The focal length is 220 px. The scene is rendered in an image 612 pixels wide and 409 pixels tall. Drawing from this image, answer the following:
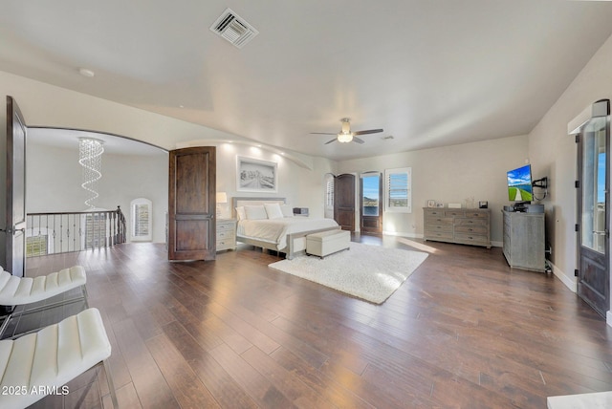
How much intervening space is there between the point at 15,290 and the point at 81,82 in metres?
2.92

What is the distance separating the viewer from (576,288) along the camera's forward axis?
9.48 feet

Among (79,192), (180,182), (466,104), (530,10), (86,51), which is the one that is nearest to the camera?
(530,10)

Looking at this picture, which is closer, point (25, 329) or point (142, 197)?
point (25, 329)

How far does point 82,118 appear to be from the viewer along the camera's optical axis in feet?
11.4

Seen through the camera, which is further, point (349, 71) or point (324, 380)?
point (349, 71)

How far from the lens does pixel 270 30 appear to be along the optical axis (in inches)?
83.5

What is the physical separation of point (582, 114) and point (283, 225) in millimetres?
4537

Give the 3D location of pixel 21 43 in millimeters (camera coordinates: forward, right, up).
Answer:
(2322, -3063, 1735)

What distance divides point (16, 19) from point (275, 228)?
4.11 m

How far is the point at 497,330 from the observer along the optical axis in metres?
2.10

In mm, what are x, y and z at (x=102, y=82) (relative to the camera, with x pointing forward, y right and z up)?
(3111, -2931, 1759)

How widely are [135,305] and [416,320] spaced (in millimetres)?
3234

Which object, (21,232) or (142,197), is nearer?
(21,232)

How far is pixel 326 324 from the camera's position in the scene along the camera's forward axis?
7.22ft

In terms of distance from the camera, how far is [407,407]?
1.32 m

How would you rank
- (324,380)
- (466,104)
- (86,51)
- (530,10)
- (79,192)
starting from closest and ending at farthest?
(324,380), (530,10), (86,51), (466,104), (79,192)

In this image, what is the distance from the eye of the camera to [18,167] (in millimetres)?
2623

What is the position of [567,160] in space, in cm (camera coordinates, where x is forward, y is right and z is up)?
(318, 386, 66)

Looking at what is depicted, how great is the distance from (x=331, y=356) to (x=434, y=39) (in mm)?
3173

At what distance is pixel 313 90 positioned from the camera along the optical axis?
3.26 metres

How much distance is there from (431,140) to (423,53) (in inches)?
165

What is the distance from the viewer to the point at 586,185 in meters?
2.75
